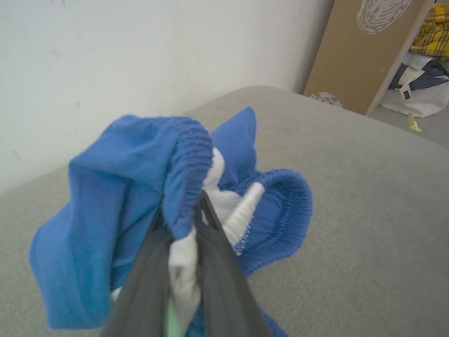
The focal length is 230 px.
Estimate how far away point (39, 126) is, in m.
0.378
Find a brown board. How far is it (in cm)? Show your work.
Pixel: (372, 27)
Edges: (324, 32), (401, 58)
Apparent size = sqrt((401 - 324)^2 + (58 - 32)^2) = 81 px
Actual size ≈ 26.4 cm
Depth = focal length * actual size / apparent size = 230 * 26.4 / 81 = 75.0 cm
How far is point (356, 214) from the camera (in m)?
0.276
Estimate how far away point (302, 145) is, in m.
0.397
